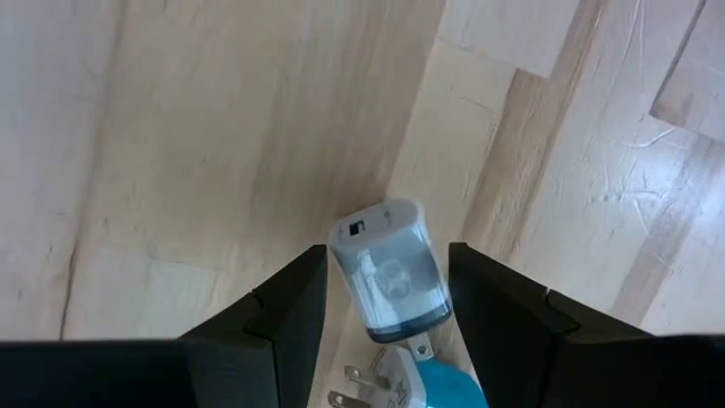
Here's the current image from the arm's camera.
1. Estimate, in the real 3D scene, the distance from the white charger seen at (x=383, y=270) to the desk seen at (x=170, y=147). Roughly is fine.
76mm.
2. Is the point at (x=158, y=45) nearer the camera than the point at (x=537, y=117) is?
Yes.
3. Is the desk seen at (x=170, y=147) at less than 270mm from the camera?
Yes.
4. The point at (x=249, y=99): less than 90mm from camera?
No.
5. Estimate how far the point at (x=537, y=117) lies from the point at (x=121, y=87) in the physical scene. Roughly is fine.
136mm.
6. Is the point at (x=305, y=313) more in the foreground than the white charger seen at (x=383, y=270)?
Yes.
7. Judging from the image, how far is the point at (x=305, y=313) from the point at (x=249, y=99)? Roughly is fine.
70mm.
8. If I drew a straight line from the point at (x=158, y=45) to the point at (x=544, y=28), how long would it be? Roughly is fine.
123mm.
